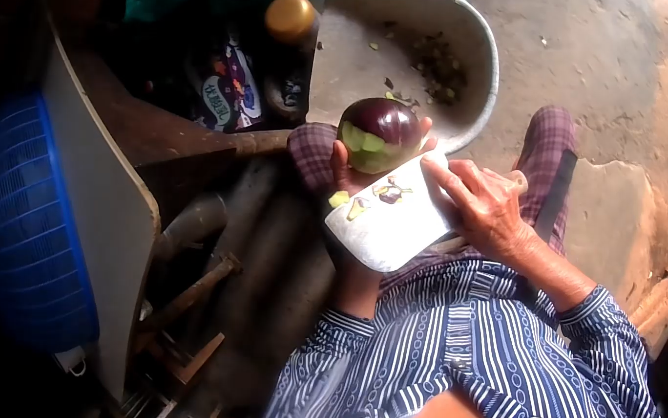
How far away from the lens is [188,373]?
36.97 inches

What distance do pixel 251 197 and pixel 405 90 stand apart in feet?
1.94

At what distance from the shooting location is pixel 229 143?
45.5cm

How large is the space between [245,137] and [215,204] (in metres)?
0.53

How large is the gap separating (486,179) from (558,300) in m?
0.18

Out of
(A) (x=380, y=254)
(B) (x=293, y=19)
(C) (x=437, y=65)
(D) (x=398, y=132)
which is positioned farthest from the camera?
(C) (x=437, y=65)

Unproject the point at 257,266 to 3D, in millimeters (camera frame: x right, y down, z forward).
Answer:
(-282, 209, 1053)

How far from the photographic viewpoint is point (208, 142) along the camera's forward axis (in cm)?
41.6

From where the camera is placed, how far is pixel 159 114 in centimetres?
38.0

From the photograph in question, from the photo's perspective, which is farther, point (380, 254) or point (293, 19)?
point (293, 19)

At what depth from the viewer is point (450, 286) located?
1.193 feet

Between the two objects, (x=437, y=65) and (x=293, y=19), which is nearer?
(x=293, y=19)

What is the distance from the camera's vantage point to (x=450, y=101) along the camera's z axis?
0.73m

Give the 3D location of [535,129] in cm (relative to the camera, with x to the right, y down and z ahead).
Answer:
(34.8, -13.9, 42.2)

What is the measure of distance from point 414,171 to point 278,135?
40.2 centimetres

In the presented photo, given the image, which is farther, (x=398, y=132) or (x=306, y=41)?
(x=306, y=41)

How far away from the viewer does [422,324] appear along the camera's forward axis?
0.980 feet

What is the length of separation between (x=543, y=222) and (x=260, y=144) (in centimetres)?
52.1

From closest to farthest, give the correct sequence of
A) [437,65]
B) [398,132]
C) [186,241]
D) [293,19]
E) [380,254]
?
[380,254] < [398,132] < [293,19] < [437,65] < [186,241]

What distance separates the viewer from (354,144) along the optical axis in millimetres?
304

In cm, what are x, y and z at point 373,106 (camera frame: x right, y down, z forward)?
(4.1, -11.0, 30.7)

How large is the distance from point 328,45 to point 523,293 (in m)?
0.67

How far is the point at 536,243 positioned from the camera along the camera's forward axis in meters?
0.28
